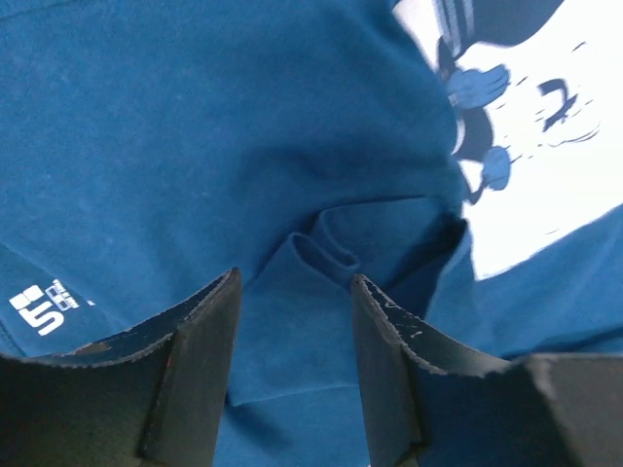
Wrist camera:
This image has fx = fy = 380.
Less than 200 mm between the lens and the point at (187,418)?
yep
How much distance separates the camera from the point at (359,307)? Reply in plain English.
In camera coordinates, the point at (359,307) has a depth of 127 mm.
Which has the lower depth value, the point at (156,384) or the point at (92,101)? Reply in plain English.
Looking at the point at (156,384) and the point at (92,101), the camera sits closer to the point at (156,384).
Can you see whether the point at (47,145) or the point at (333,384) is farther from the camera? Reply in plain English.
Looking at the point at (47,145) and the point at (333,384), the one further back is the point at (333,384).
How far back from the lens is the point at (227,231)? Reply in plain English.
The camera sees the point at (227,231) at a depth of 165 mm.
